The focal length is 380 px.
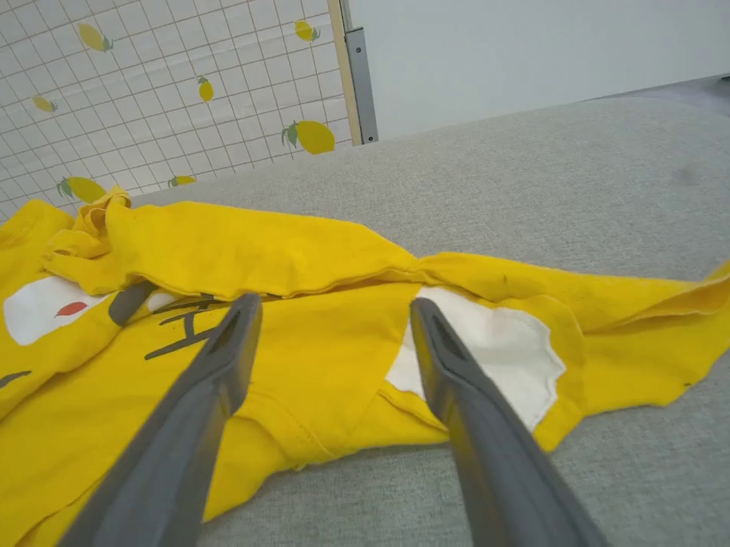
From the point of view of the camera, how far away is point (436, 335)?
9.1 centimetres

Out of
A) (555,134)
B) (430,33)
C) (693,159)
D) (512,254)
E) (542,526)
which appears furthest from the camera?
(430,33)

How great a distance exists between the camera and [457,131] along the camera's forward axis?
14.49 inches

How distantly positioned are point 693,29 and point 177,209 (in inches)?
51.03

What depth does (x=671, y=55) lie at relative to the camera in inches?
39.20

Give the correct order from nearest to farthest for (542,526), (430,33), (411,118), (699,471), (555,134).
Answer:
1. (542,526)
2. (699,471)
3. (555,134)
4. (430,33)
5. (411,118)

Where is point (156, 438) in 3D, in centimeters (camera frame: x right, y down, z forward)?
(-3.4, 2.7, 5.7)

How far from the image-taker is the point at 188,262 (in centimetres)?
21.2

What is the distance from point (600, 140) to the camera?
310 millimetres

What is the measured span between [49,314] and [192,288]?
0.095 meters

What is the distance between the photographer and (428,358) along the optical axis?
3.45 inches

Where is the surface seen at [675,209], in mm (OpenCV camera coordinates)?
(178, -37, 231)

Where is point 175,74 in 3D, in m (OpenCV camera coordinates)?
(-0.385, -0.407, 0.717)

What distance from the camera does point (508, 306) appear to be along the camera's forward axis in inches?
6.24

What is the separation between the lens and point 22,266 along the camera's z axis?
23.4cm

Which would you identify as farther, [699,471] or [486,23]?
[486,23]

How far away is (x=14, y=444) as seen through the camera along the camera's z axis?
149mm

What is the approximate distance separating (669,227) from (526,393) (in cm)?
14.9

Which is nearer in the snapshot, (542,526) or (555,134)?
(542,526)

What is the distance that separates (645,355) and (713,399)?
0.024 metres

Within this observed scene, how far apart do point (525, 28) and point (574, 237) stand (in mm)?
930

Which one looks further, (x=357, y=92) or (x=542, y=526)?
(x=357, y=92)

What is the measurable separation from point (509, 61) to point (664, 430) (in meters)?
1.035
